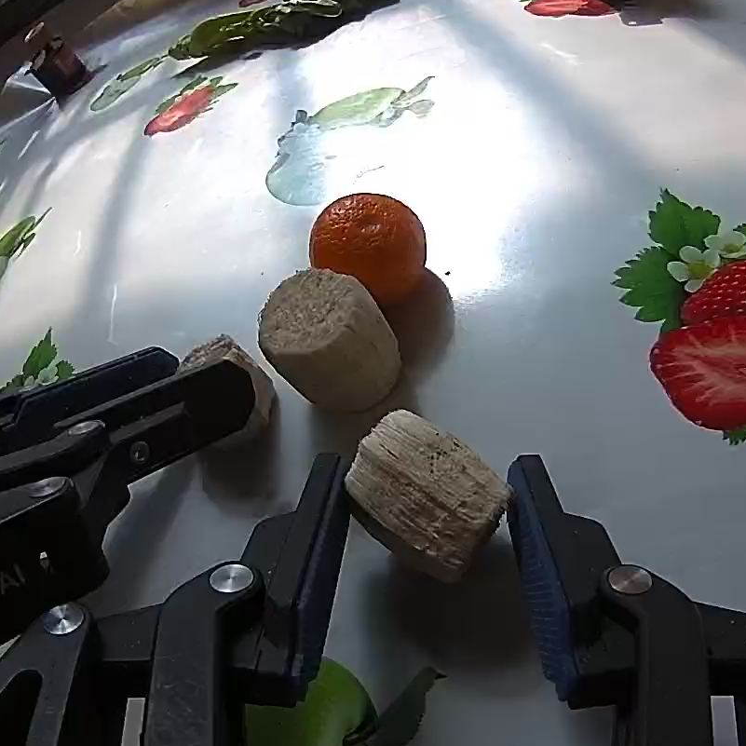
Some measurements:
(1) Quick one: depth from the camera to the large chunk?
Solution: 135 mm
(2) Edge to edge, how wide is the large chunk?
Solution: 42 mm
